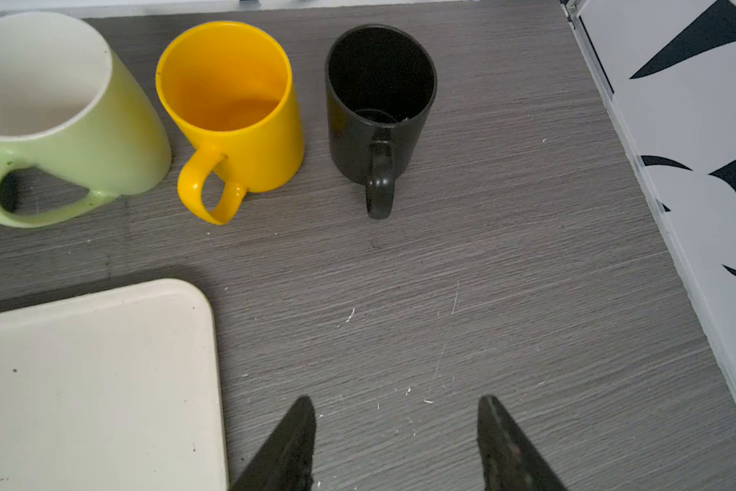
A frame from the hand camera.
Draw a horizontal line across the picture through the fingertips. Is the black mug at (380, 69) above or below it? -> above
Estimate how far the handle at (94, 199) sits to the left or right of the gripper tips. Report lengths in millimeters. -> left by 220 mm
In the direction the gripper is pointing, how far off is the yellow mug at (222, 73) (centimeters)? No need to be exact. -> 21 cm
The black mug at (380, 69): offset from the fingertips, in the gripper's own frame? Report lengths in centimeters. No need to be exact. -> left by 1 cm, up by 7 cm, forward by 24 cm
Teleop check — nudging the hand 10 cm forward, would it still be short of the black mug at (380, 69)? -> yes
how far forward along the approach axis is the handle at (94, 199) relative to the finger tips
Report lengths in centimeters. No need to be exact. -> 17 cm
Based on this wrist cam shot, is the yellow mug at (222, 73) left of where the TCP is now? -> yes
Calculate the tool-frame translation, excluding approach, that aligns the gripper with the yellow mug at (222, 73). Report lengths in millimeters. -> left by 126 mm, up by 69 mm
